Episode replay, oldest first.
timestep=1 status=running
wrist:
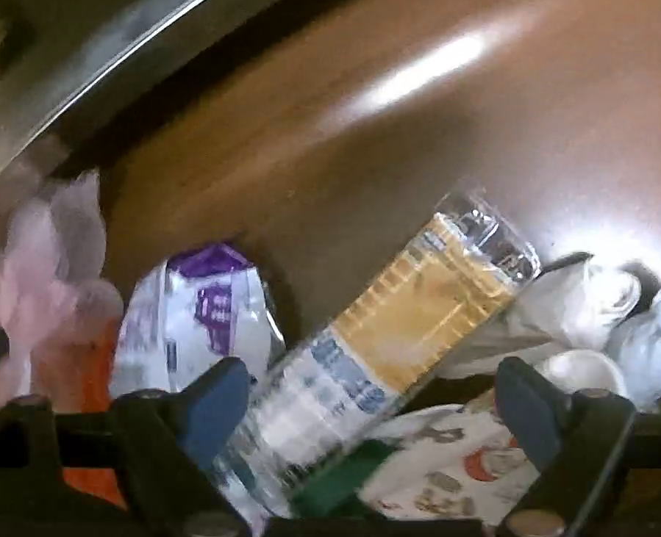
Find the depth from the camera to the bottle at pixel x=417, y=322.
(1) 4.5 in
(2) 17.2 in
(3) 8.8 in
3

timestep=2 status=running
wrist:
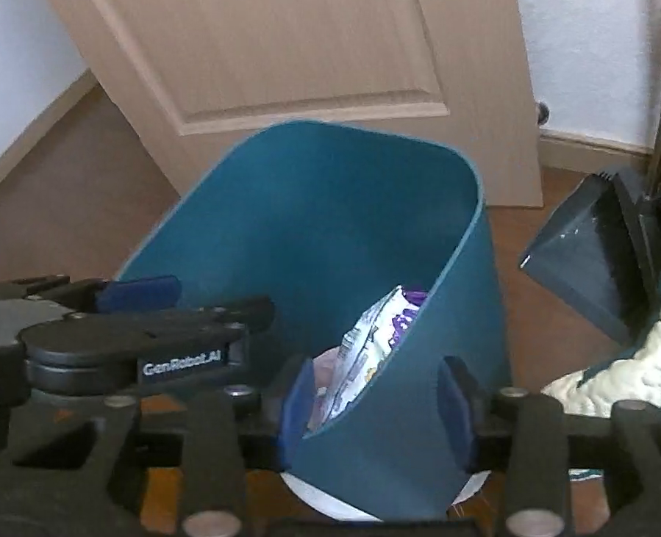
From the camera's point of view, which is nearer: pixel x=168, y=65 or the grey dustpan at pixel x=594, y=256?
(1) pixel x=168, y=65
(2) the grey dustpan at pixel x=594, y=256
2

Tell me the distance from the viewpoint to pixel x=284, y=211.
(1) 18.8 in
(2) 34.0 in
1

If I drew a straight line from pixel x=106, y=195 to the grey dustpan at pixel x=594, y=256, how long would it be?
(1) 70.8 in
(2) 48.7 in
2

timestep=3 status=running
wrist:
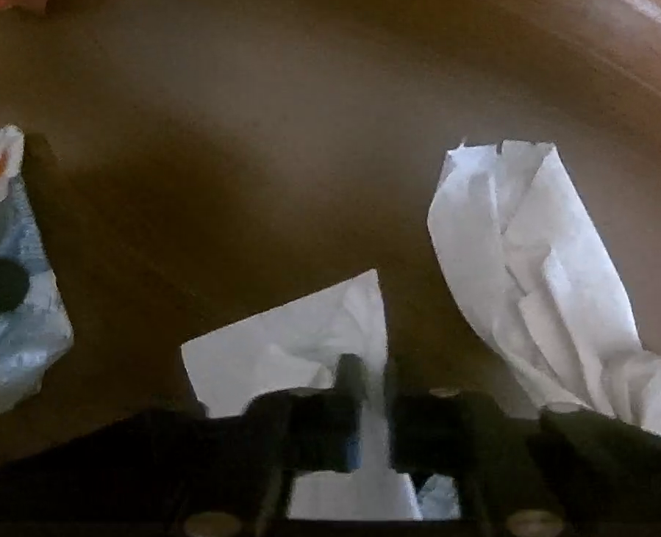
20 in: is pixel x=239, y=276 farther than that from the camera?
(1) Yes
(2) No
2

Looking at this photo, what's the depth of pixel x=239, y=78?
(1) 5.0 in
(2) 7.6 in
2

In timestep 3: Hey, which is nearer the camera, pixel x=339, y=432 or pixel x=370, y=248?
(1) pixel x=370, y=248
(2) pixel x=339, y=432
2

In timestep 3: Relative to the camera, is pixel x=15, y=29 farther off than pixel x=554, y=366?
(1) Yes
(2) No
1

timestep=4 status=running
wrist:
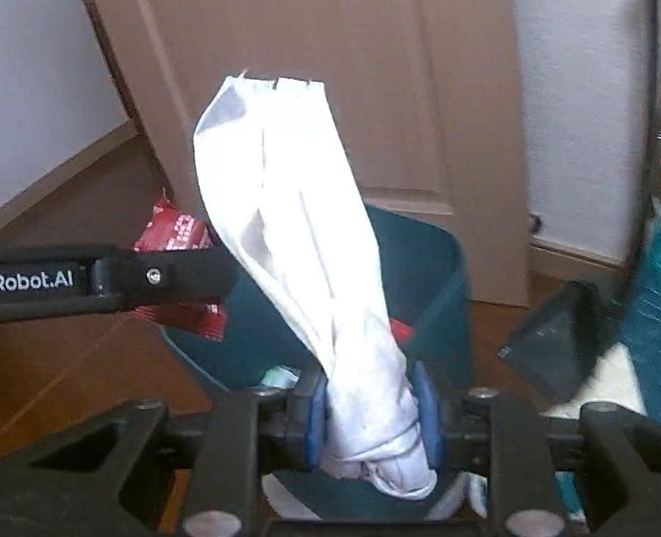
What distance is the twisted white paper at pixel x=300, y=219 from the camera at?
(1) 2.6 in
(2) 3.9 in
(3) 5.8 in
3

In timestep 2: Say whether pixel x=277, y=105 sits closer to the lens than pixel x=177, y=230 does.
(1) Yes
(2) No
2

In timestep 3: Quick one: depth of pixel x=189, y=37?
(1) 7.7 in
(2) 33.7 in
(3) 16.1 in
1

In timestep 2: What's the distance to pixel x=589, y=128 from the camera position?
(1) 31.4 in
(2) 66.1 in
1

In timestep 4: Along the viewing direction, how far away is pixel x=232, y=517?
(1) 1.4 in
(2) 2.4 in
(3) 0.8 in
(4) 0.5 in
2

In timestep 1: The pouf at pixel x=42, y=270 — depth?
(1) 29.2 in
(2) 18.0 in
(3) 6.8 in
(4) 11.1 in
4

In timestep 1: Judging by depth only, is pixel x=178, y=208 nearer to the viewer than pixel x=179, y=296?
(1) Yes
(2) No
2

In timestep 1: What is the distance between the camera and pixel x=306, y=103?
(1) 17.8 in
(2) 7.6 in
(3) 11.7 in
3

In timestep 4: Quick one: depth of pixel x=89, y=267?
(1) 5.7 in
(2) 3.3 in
1

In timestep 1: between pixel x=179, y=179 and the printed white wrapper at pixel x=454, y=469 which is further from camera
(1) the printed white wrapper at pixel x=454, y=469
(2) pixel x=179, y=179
2

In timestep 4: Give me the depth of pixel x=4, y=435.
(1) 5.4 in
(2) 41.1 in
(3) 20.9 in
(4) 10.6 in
2

